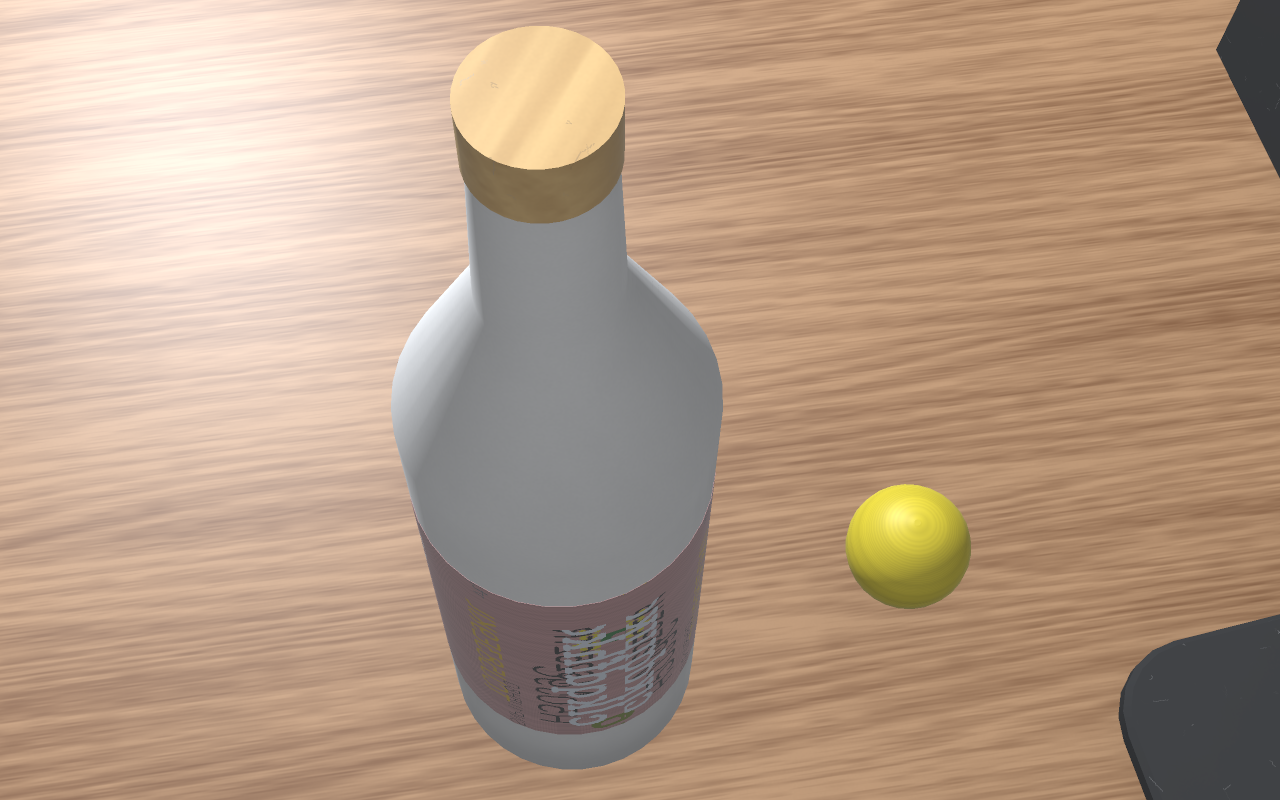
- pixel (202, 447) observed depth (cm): 60.4
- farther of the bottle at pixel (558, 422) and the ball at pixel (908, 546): ball
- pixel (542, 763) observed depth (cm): 55.4
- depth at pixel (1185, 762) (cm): 55.0
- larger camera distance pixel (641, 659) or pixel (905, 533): pixel (905, 533)
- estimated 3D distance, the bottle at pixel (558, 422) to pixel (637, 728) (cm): 19.6
